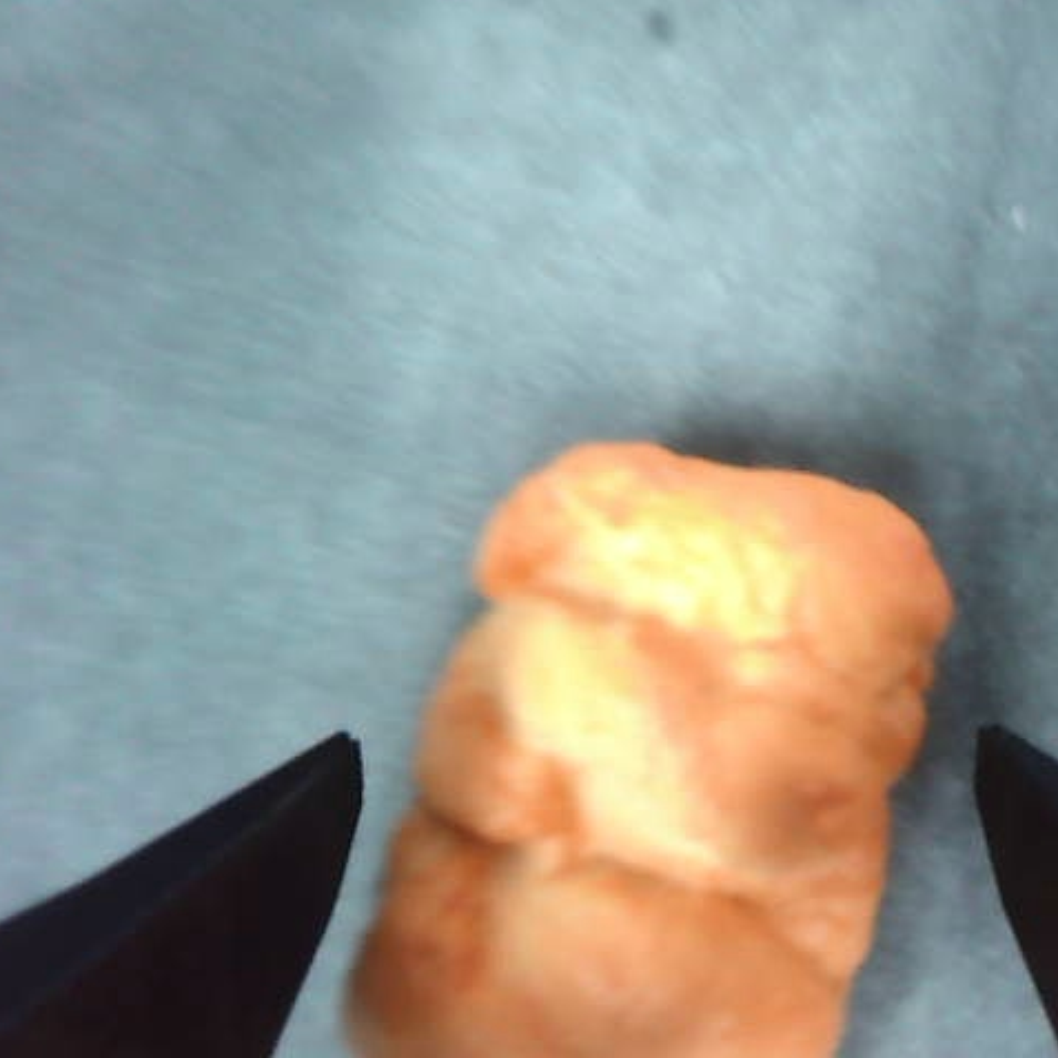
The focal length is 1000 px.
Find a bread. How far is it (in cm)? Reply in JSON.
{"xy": [673, 772], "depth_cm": 9.9}
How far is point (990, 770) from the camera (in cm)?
11.7
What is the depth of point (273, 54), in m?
0.161
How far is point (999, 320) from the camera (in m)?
0.146
